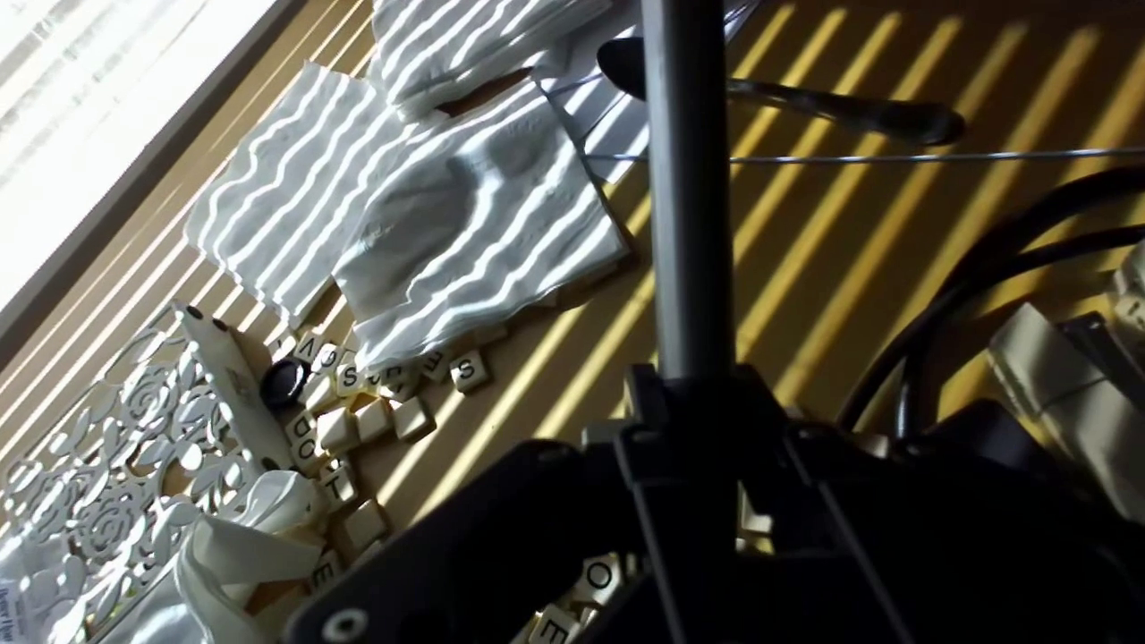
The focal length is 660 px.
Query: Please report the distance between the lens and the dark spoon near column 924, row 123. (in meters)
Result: That's 0.308 meters.
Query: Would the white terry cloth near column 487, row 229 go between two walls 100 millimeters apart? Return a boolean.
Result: False
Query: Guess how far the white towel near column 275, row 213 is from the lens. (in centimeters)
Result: Its depth is about 45.8 centimeters.
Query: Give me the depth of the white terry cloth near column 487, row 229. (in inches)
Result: Its depth is about 15.0 inches.
